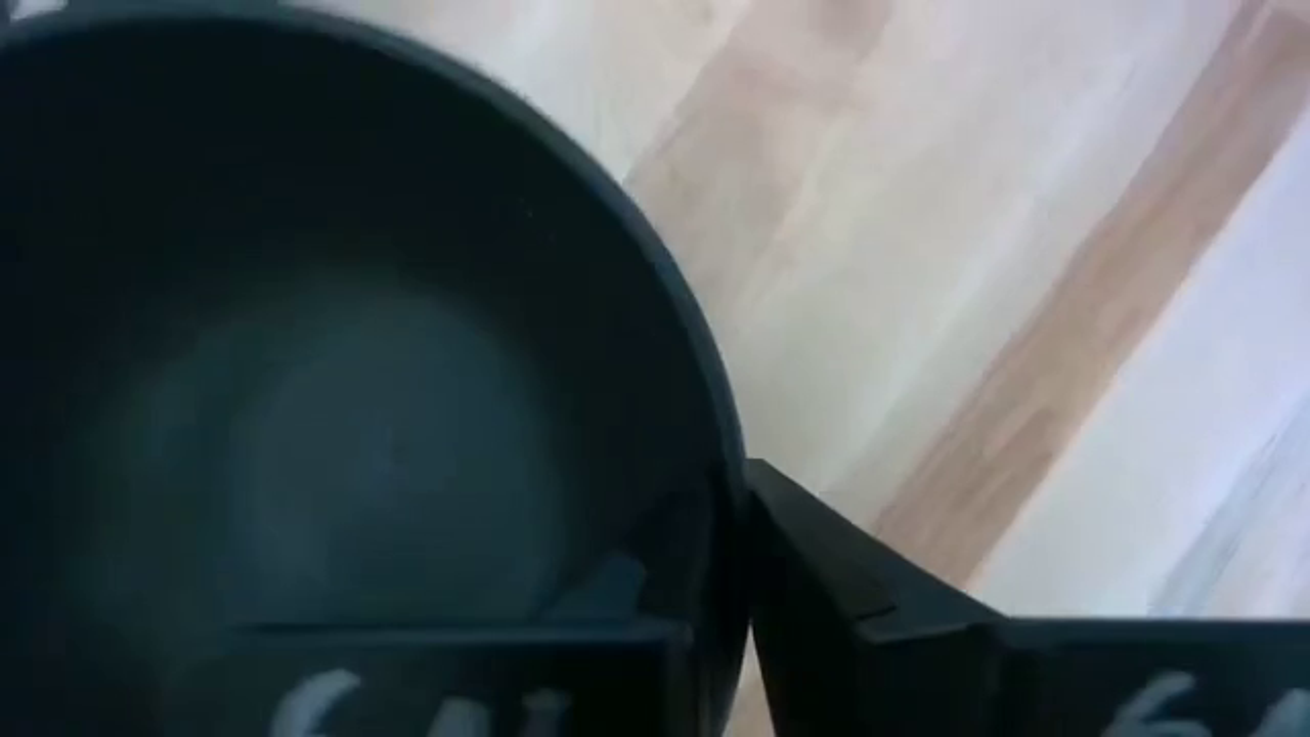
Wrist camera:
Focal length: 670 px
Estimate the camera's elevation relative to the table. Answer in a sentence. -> It's 165 mm up.
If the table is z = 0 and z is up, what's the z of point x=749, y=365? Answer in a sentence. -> It's 0 mm up.
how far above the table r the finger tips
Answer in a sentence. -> The drop is 56 mm.
